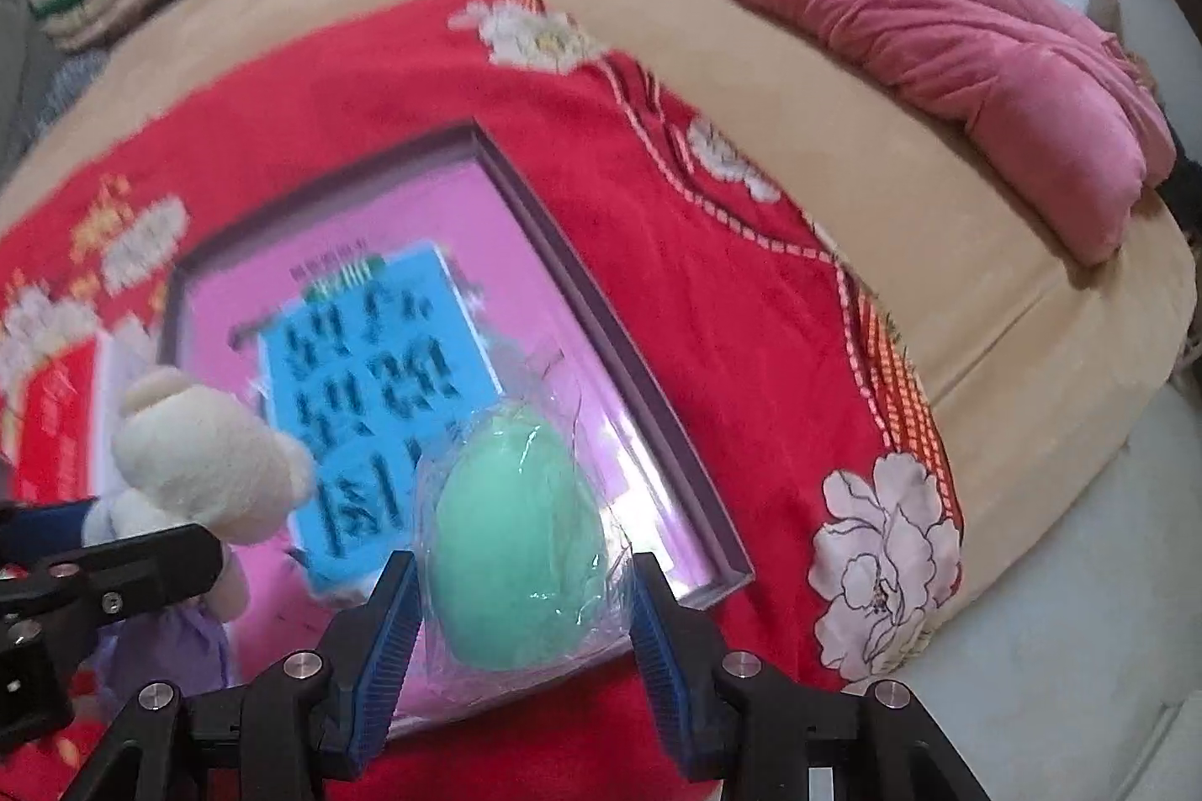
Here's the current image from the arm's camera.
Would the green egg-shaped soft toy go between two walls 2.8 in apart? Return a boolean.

true

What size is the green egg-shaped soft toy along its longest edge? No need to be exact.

approx. 2 in

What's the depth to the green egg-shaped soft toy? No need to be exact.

approx. 4 in

